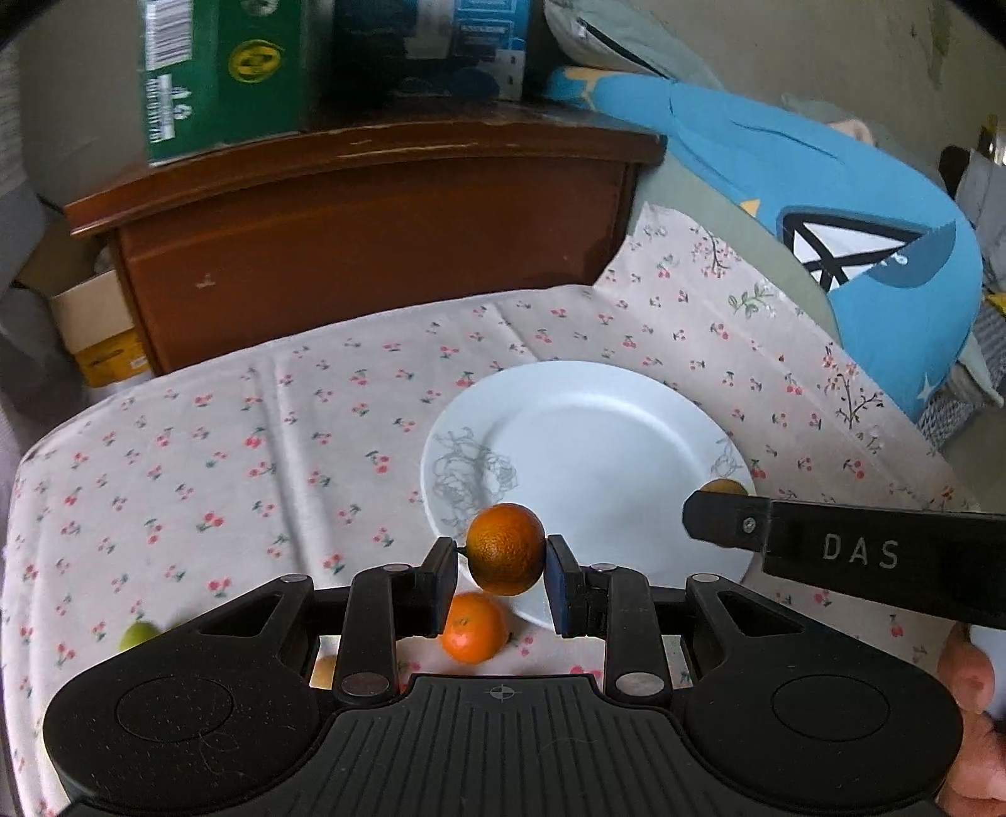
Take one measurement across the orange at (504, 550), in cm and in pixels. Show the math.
True span ≈ 2.9 cm
Edges: (504, 503), (504, 595)
Apparent span = 595 - 503 = 92 px
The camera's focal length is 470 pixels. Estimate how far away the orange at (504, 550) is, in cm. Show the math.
Depth = focal length · true span / apparent span = 470 · 2.9 / 92 = 14.8 cm
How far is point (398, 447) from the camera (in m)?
0.285
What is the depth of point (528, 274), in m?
0.417
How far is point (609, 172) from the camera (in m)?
0.367
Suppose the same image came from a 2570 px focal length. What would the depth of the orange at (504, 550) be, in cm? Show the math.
Depth = focal length · true span / apparent span = 2570 · 2.9 / 92 = 81.0 cm
